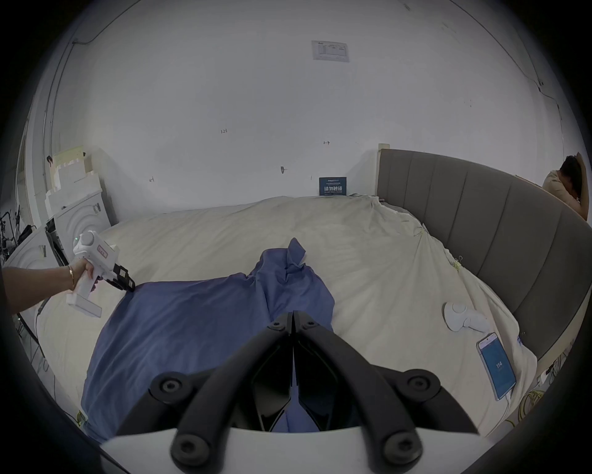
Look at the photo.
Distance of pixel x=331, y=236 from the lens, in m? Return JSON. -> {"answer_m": 0.573}
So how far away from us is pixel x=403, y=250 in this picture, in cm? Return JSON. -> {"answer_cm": 46.1}
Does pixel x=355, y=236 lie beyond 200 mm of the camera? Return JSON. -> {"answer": true}
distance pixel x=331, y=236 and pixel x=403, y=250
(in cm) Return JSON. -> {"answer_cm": 23.5}
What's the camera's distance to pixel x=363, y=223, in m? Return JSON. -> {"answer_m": 0.637}
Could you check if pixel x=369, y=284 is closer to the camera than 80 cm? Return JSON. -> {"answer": true}
